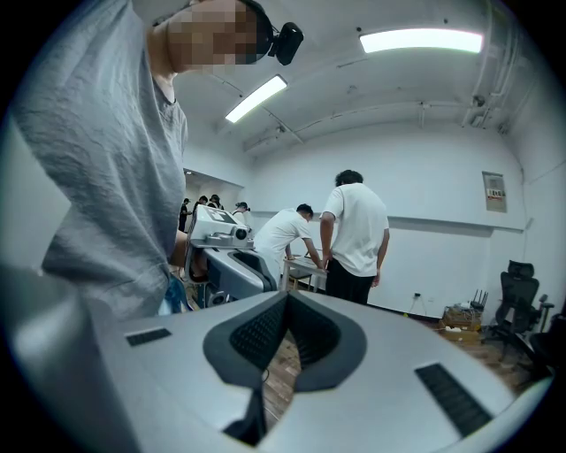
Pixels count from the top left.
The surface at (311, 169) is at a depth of 2.473m.
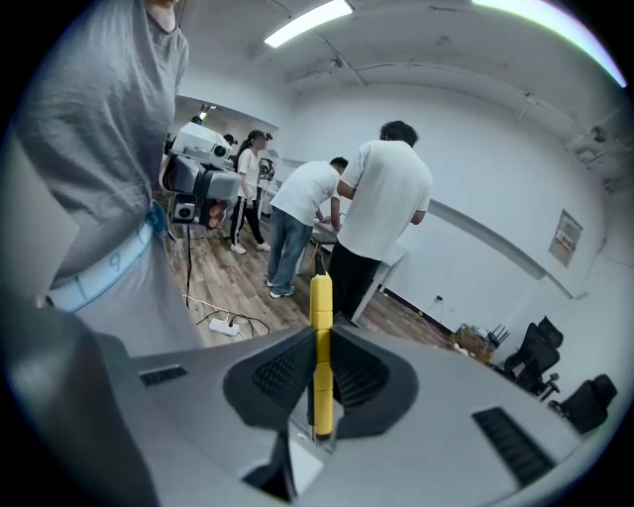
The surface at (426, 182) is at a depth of 0.680m.
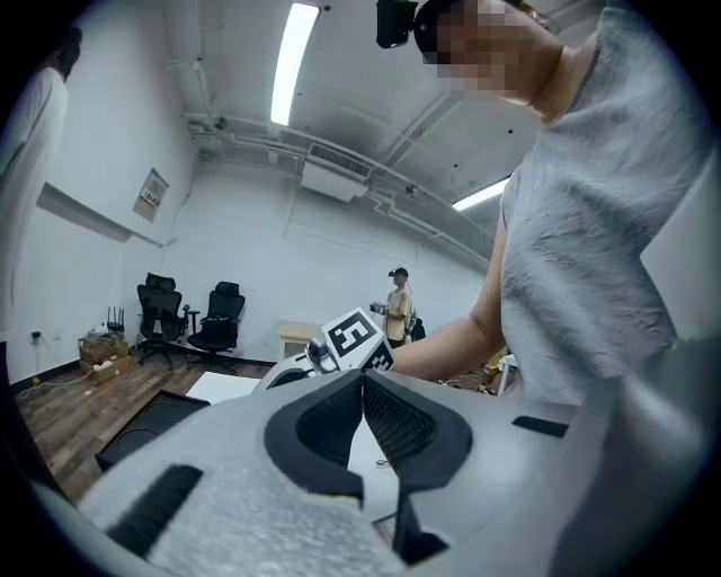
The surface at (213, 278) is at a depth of 1.964m.
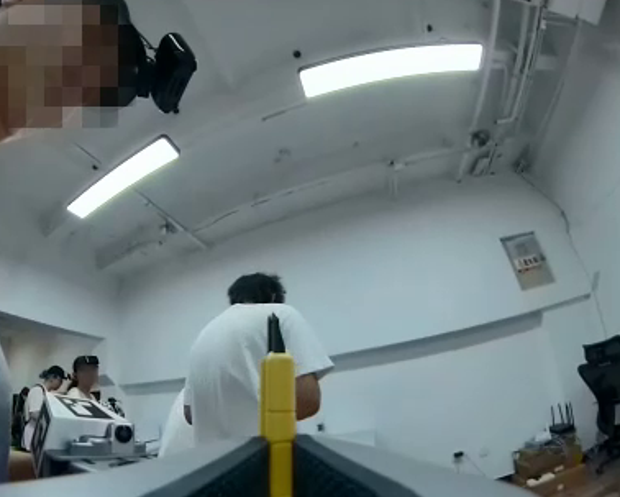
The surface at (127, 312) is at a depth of 2.838m.
